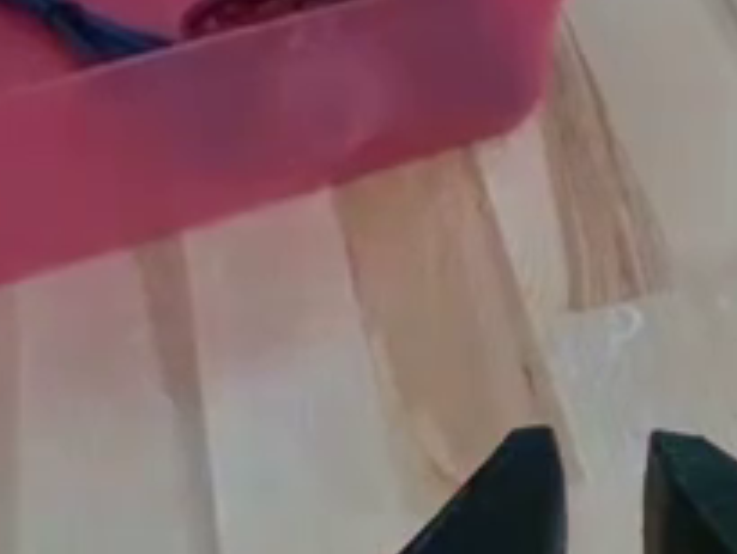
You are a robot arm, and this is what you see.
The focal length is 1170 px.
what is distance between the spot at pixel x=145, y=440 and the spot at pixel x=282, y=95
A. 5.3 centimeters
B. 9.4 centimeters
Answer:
B
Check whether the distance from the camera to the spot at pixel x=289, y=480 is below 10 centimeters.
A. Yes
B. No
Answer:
B
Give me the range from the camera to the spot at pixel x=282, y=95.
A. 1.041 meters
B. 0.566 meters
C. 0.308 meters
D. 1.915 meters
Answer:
C
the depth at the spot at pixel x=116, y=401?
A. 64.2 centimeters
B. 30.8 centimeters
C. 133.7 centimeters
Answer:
B
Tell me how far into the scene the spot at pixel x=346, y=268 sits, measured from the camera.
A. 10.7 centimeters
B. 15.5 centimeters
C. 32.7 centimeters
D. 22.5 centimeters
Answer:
C
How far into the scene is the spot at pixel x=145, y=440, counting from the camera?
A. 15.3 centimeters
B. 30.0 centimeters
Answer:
B
